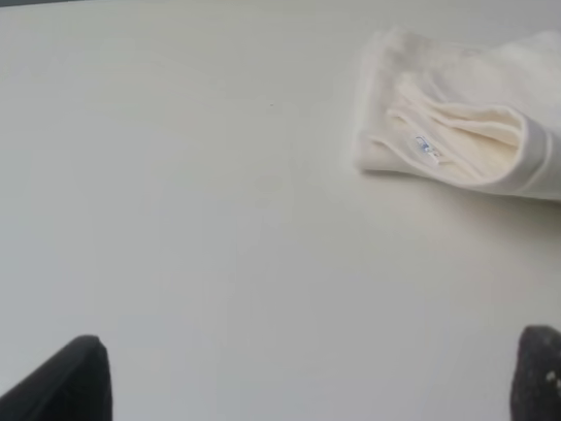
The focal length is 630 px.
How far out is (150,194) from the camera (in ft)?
1.511

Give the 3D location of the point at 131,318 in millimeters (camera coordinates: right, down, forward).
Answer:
(-93, 67, 395)

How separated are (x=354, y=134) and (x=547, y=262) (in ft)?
0.562

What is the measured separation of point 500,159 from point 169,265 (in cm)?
23.7

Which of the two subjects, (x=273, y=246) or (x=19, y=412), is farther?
(x=273, y=246)

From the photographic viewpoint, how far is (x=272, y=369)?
37.3cm

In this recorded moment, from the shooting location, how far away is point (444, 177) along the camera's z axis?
425 mm

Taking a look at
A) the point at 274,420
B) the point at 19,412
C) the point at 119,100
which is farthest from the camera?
the point at 119,100

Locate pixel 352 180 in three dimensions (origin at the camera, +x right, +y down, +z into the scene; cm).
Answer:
(5.4, -2.3, 47.1)

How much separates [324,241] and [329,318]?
5.9 centimetres

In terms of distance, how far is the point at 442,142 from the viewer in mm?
458

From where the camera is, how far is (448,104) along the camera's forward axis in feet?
1.539

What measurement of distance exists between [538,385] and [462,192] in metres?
0.375

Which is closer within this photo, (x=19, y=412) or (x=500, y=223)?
(x=19, y=412)

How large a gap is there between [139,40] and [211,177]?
19.0 centimetres

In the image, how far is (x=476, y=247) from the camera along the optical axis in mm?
432

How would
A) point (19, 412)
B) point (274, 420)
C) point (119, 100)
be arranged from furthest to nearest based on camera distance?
point (119, 100) → point (274, 420) → point (19, 412)

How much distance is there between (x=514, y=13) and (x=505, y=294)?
0.330m

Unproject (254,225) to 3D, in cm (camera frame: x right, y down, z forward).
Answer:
(-1.9, 1.1, 44.2)

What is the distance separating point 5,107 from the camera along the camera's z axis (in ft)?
1.703

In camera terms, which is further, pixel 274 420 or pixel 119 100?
pixel 119 100

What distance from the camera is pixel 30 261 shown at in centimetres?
42.2

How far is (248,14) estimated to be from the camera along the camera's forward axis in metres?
0.610
